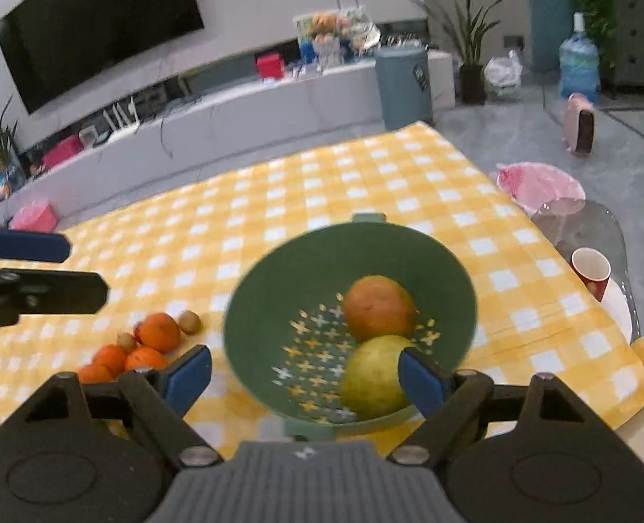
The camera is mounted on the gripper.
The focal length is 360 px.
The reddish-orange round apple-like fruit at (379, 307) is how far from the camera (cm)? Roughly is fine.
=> 30 centimetres
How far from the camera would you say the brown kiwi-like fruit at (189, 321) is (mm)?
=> 376 millimetres
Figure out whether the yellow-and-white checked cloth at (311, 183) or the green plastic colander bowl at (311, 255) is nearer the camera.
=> the green plastic colander bowl
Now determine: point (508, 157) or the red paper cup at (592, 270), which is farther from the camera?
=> point (508, 157)
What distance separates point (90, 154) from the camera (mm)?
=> 1665 millimetres
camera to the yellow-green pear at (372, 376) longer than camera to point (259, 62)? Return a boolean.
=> false
